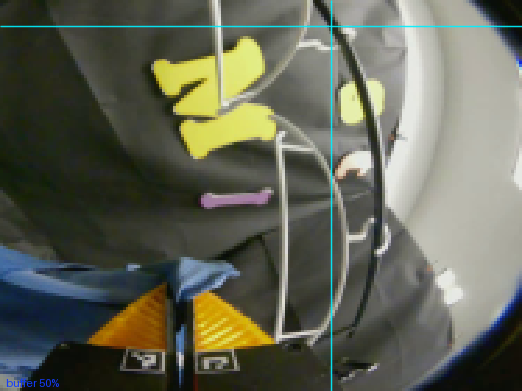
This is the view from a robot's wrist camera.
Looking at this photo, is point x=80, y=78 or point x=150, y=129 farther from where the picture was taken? Point x=150, y=129
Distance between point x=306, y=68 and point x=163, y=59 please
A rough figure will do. Around 40 cm
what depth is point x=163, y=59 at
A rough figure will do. Around 44 cm
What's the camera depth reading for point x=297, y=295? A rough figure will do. Around 84 cm
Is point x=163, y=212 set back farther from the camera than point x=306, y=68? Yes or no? Yes
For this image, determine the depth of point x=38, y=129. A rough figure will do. Around 38 cm
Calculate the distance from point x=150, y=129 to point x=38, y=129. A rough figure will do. Around 30 cm
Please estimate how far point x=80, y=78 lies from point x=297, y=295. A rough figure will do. Around 102 cm
